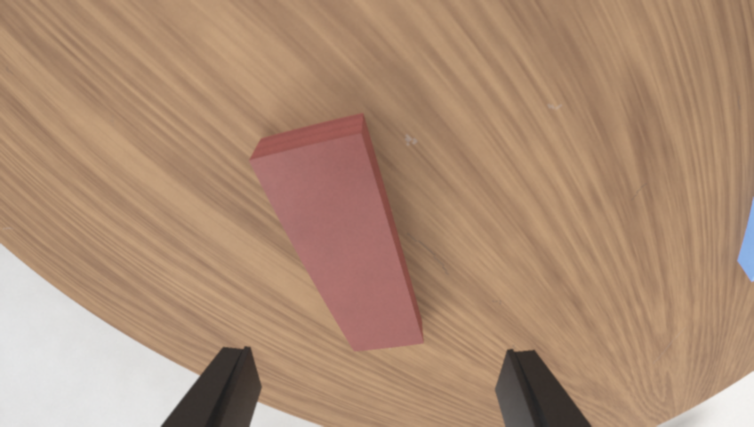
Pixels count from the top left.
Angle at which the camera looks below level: 50 deg
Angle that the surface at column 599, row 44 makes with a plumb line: 90 deg
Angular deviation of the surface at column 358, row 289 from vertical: 90 deg
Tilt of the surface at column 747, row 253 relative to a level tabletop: 90 deg
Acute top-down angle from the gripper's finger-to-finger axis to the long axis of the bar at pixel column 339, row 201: 76 deg
